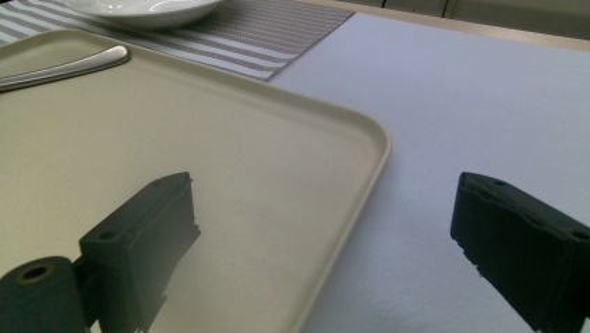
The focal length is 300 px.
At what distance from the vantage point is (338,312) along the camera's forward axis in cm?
13.0

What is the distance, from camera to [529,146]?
0.654 ft

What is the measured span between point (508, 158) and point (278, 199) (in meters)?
0.149

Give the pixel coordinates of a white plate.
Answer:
(138, 10)

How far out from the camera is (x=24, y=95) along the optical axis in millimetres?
248

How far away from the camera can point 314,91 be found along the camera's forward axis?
0.815ft

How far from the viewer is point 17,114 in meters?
0.229

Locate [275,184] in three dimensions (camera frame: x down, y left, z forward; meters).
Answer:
(0.011, 0.011, 0.177)

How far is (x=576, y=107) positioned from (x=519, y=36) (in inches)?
9.21

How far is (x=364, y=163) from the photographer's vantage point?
0.615 feet

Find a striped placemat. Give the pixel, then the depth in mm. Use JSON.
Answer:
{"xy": [279, 34], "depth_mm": 329}

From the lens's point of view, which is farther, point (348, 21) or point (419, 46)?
point (348, 21)

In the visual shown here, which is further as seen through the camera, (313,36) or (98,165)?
(313,36)

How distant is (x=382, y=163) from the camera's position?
175 millimetres

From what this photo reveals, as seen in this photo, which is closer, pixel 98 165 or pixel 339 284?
pixel 339 284

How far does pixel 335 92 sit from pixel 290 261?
15.1cm

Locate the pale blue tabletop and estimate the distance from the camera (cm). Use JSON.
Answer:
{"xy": [474, 96], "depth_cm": 24.1}

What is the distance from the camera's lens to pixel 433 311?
13.0 cm

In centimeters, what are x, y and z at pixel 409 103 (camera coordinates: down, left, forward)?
(-4.9, -8.9, 23.5)

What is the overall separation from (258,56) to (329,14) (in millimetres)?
132
